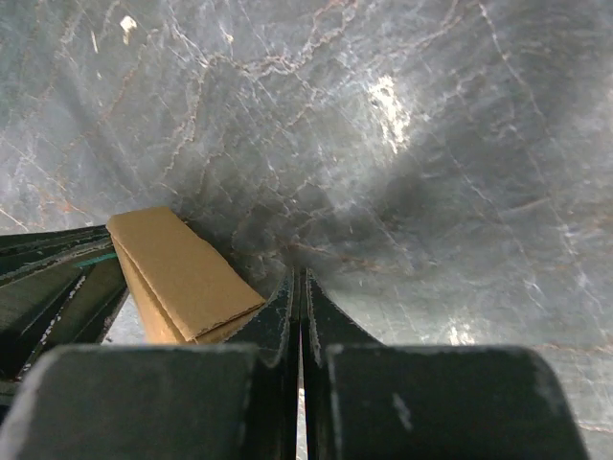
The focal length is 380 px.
The box at pixel (177, 269) lies at roughly 139 millimeters from the camera.
Out of the point at (189, 196) and the point at (608, 157), closest to the camera is the point at (608, 157).
Relative to the camera, the point at (154, 247) sits at a depth of 146 millimeters.
Looking through the camera, the point at (305, 271) is about 151 millimeters away.
